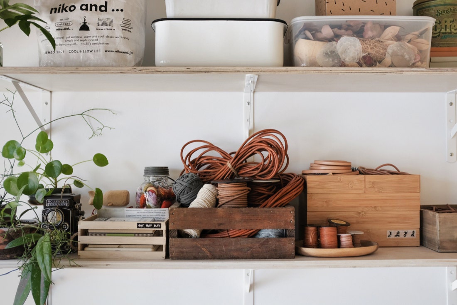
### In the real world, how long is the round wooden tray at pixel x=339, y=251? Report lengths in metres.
0.197 metres

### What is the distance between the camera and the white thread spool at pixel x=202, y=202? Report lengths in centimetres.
130.3 centimetres

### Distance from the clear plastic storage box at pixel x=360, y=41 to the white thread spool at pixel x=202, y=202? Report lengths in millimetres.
565 millimetres

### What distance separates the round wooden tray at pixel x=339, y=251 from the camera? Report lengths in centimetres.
130.9 centimetres

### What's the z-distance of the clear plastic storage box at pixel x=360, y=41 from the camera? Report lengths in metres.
1.334 metres

